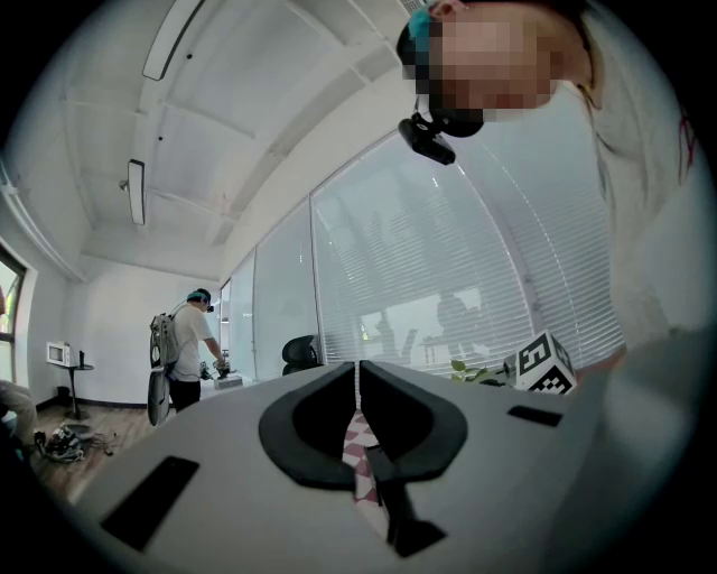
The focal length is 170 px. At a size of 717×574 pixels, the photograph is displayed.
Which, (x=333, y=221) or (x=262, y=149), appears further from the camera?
(x=262, y=149)

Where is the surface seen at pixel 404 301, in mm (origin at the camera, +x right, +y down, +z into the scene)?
(224, 83, 784)

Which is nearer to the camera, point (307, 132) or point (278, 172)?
point (307, 132)

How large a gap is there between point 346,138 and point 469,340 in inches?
70.56

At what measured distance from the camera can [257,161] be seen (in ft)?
6.121

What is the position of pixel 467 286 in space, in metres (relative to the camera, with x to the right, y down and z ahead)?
(0.455, 0.011, 0.627)

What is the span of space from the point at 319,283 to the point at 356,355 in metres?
0.537

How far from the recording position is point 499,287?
55.2cm

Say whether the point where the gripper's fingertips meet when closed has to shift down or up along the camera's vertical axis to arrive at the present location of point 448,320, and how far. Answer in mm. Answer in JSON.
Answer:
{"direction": "down", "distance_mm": 100}

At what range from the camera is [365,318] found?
0.896m

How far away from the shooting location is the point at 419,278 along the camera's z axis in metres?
0.759

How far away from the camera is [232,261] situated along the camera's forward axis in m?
2.616

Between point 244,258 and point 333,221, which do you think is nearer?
point 333,221

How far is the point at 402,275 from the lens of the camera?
811 millimetres

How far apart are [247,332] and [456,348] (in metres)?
2.124

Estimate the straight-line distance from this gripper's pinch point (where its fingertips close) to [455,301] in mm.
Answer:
673

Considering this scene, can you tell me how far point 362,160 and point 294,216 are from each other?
81.5cm

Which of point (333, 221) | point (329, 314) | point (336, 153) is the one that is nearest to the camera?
point (329, 314)

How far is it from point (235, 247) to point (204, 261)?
4.207 feet

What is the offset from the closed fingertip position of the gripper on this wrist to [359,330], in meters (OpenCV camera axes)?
(-0.001, 0.203, 0.801)

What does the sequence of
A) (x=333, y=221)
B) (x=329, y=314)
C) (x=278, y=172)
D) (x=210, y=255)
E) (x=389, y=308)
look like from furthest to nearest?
1. (x=210, y=255)
2. (x=278, y=172)
3. (x=333, y=221)
4. (x=329, y=314)
5. (x=389, y=308)

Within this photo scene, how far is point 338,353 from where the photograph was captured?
3.168 ft

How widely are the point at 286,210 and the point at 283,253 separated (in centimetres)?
53.1

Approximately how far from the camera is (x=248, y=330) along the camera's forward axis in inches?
69.92

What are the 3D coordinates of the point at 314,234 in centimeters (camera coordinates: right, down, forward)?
(-33.9, -38.1, 126.4)

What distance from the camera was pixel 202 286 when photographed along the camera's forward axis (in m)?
2.840

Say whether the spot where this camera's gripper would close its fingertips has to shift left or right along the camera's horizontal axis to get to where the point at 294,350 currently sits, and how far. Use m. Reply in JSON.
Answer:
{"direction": "left", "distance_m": 0.401}
